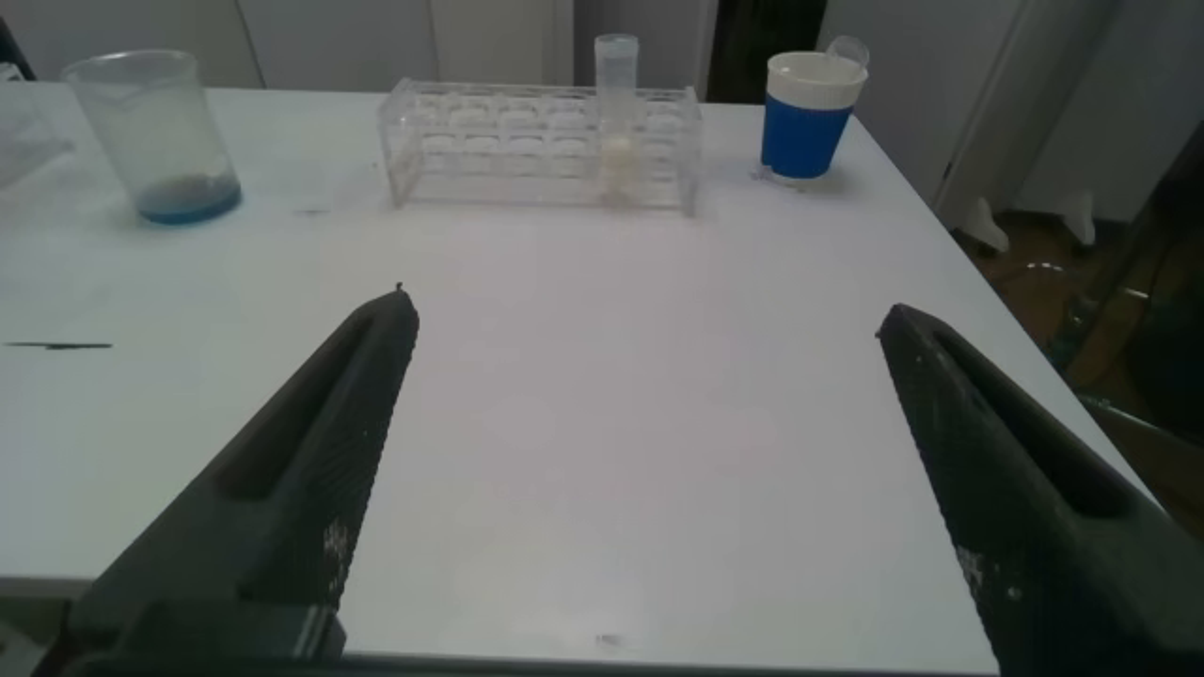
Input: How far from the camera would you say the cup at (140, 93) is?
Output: 39.1 cm
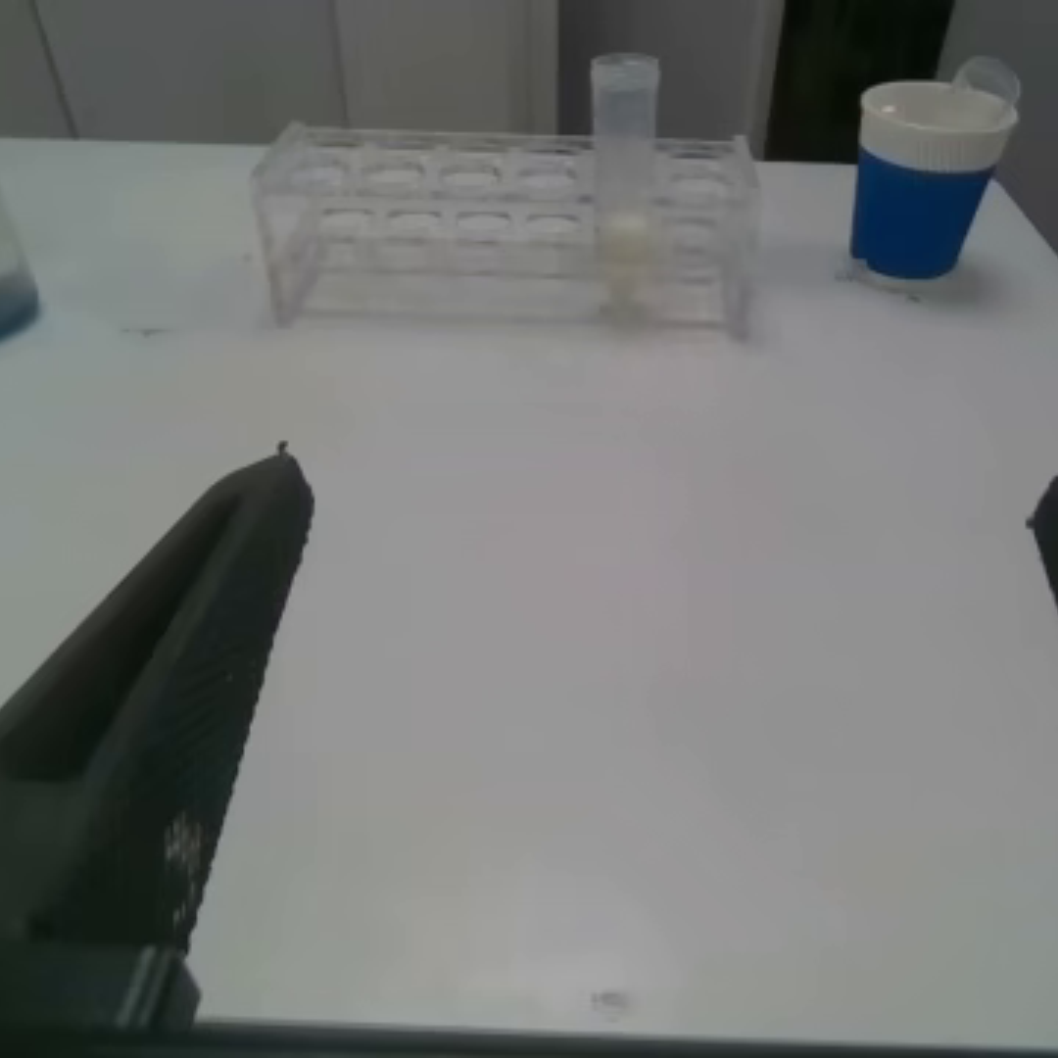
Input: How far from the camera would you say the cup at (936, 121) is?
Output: 50.3 cm
